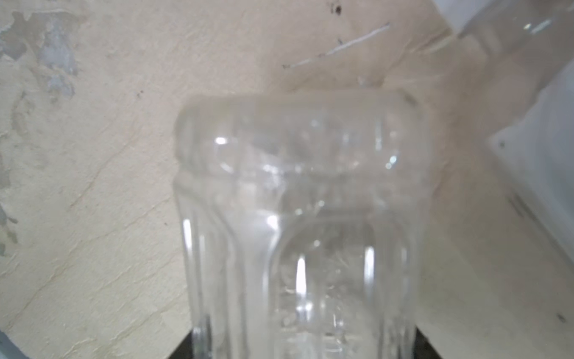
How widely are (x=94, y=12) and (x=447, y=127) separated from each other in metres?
0.147

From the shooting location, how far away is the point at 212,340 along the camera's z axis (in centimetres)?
9.6

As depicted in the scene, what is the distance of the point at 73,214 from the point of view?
144 mm

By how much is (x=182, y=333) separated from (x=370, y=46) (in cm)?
14.3

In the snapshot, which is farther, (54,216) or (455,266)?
(54,216)

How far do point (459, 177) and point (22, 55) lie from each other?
192mm

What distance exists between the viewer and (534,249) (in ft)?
0.317

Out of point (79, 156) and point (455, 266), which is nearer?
point (455, 266)

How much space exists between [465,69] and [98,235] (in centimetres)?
16.9

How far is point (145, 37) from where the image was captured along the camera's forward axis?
0.120 metres

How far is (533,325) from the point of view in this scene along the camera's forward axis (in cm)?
10.1

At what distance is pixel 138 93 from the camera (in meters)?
0.125

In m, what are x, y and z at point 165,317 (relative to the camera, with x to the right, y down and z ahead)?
(-0.058, 0.062, 0.141)

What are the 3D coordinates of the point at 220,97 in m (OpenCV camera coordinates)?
(-0.027, -0.031, 0.117)

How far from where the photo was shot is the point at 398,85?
0.099 metres

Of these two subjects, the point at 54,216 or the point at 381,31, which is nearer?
the point at 381,31

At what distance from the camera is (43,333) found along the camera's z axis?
0.534ft
